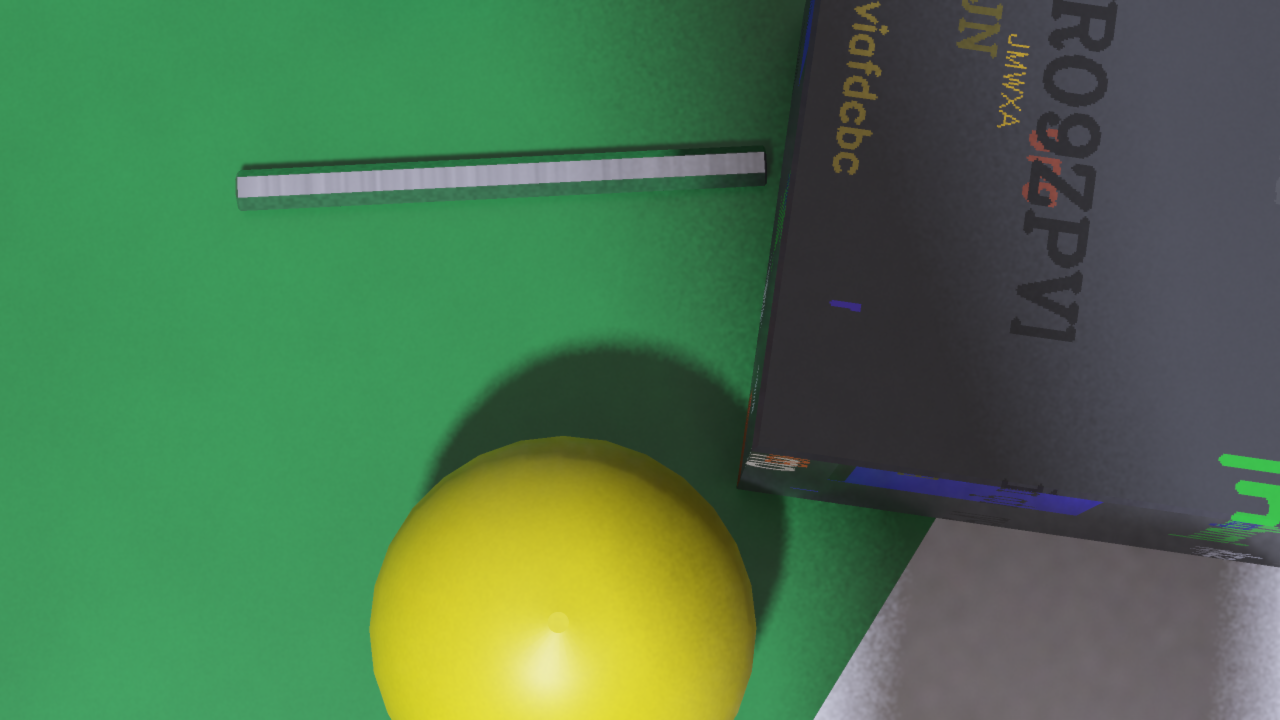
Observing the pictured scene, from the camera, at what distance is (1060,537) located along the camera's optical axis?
0.47 m

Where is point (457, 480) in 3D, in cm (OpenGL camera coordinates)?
(-2.6, -1.7, -43.6)

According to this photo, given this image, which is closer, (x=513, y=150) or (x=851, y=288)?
(x=851, y=288)

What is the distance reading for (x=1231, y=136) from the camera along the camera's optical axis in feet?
1.36

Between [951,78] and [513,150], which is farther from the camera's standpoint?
[513,150]

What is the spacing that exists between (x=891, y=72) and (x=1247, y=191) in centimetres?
5.1

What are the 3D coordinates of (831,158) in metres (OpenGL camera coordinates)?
(0.026, 0.028, -0.415)

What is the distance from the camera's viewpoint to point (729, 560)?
435 millimetres

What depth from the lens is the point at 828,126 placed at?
41.5 centimetres

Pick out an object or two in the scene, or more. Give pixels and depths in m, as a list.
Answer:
- ball (563, 593): 0.417 m

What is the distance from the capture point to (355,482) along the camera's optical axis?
1.561 ft

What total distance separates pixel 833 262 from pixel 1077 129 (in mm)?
38

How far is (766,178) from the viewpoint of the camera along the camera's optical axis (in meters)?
0.48

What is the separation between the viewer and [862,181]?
1.359 ft

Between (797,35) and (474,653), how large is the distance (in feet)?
0.41

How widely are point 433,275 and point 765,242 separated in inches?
2.09

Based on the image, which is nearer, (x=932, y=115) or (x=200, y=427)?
(x=932, y=115)

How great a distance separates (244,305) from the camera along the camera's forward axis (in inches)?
18.86
